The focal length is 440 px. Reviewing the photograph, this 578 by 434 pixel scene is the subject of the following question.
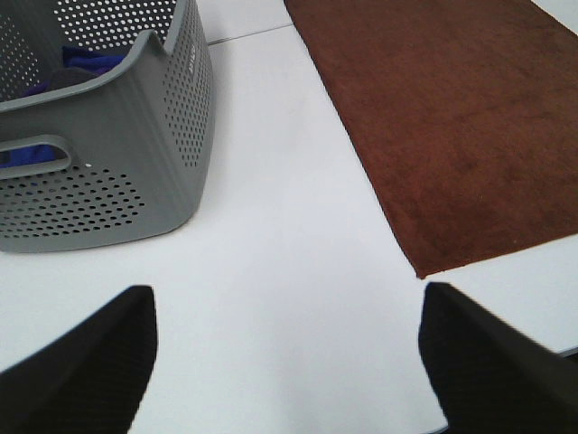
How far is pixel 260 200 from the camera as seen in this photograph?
47.1 cm

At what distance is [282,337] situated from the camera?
14.67 inches

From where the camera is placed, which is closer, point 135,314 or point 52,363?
point 52,363

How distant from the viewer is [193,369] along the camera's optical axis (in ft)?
1.194

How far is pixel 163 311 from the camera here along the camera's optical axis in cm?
40.1

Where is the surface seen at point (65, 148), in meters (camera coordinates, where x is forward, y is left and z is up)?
(0.293, 0.145, 0.032)

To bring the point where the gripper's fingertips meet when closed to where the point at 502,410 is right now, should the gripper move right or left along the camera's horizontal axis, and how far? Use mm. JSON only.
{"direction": "right", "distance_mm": 39}

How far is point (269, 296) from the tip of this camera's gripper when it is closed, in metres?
0.284

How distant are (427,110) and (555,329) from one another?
0.275 meters

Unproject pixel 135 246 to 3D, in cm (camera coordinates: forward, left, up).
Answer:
(45.2, 15.3, -5.0)

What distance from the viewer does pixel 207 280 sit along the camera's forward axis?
1.364 ft

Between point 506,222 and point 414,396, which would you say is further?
point 506,222

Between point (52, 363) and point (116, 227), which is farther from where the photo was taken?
point (116, 227)

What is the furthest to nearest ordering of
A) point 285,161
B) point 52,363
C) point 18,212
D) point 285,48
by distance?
point 285,48 → point 285,161 → point 18,212 → point 52,363

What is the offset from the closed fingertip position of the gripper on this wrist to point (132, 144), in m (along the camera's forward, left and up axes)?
(0.193, 0.109, 0.069)

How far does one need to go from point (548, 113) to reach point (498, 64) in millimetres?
102

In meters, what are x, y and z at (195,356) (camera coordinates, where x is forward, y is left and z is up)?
(0.371, 0.076, -0.132)

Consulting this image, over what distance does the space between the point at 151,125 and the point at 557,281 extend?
0.351 meters

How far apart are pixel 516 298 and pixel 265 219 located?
0.235 meters

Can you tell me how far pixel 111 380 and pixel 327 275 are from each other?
1.058ft

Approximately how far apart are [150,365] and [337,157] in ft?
1.322

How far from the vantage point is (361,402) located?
0.334 m

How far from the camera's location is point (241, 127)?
1.805 ft

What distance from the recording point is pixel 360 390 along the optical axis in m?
0.340

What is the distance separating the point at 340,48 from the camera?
2.082 ft

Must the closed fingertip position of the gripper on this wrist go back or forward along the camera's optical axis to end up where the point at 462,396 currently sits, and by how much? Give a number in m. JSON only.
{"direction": "back", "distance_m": 0.023}

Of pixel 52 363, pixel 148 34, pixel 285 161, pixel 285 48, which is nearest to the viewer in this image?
pixel 52 363
